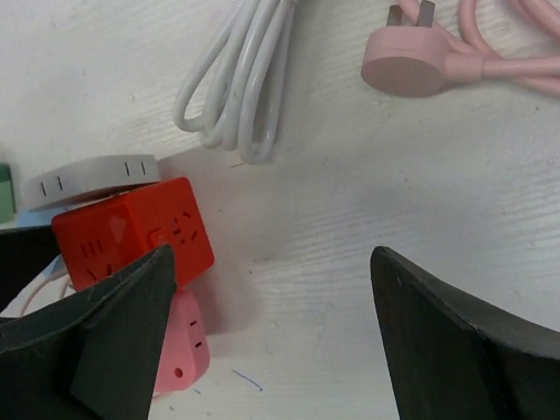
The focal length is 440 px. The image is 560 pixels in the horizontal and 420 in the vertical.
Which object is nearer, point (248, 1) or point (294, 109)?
point (248, 1)

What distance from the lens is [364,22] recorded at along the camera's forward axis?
0.214 m

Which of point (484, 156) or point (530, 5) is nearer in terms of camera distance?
point (530, 5)

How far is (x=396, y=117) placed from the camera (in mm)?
220

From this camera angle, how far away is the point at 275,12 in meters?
0.197

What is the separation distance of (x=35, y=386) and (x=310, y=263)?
198mm

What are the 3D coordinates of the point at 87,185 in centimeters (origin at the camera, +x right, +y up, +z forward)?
(-9.5, 1.2, 21.3)

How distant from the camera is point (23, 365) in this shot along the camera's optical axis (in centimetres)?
6.3

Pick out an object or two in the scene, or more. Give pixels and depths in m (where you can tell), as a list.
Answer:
- red cube (134, 226): 0.220 m
- coiled white cable (245, 76)

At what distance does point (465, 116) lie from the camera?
8.20 inches

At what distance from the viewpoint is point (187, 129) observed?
0.754 feet

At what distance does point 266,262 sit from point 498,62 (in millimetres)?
160

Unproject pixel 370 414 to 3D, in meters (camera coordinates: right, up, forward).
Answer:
(0.055, -0.124, 0.266)

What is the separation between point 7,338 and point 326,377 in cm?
22.5

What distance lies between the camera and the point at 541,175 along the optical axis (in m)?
0.203

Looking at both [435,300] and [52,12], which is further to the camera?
[52,12]

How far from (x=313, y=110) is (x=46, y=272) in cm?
21.5

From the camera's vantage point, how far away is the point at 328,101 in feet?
0.754
